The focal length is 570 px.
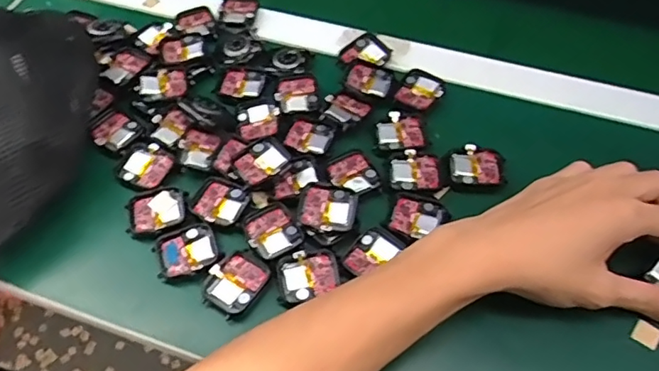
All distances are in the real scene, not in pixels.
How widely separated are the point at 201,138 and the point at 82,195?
0.11m

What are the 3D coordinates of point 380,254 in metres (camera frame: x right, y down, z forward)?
(0.037, 0.050, 0.410)

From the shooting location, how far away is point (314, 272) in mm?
406

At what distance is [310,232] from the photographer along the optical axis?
418mm

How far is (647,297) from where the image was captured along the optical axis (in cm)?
37.0

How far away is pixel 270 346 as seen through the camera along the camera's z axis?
1.073 ft

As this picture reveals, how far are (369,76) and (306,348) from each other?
258mm

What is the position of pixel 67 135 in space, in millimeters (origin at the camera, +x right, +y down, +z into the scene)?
(-206, -39, 446)

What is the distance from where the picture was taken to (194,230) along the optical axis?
42.4 cm

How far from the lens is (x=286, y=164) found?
0.44 metres

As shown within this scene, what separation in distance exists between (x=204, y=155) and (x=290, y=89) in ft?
0.33

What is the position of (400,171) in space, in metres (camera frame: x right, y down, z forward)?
(0.057, -0.011, 0.449)

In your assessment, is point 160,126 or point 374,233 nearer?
point 374,233

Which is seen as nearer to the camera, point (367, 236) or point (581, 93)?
point (367, 236)

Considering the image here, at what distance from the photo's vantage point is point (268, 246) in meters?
0.42

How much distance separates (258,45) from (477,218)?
27.2cm

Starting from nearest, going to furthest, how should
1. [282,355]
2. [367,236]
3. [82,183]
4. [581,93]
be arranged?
[282,355]
[367,236]
[82,183]
[581,93]

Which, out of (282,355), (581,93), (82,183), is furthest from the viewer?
(581,93)

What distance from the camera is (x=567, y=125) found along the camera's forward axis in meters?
0.49

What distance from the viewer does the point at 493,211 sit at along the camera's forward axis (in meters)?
0.38

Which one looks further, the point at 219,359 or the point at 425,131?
the point at 425,131

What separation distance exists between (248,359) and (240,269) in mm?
95

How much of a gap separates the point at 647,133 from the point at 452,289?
247 mm
